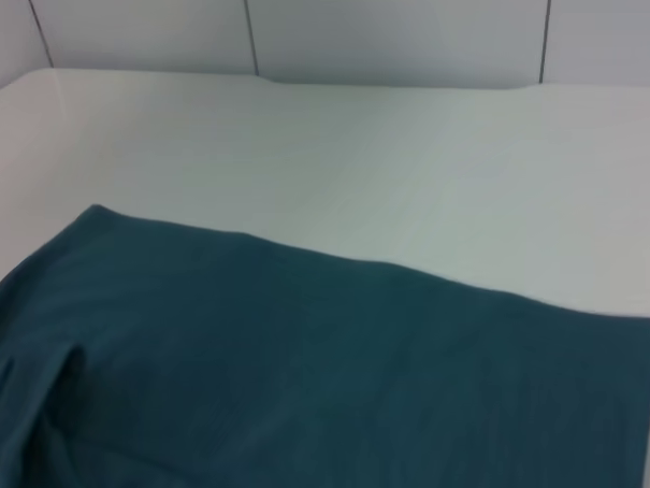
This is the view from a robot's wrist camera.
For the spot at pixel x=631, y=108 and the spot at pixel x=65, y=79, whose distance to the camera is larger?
spot at pixel x=65, y=79
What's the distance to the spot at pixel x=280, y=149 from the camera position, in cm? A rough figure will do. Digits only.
75
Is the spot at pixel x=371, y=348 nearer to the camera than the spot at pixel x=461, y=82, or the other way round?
spot at pixel x=371, y=348
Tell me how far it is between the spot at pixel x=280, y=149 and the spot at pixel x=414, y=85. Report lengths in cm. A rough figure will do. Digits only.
22
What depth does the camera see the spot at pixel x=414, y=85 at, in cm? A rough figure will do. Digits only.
85
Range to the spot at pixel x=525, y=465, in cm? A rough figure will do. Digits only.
38
